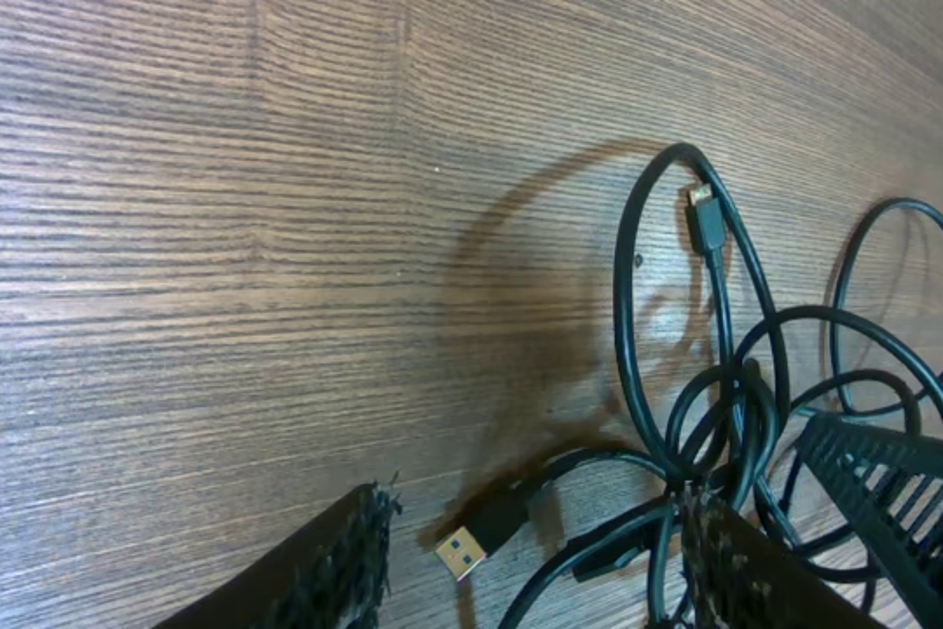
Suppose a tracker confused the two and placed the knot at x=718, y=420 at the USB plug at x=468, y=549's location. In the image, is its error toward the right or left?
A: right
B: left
B

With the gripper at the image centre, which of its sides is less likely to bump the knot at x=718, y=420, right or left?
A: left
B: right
A

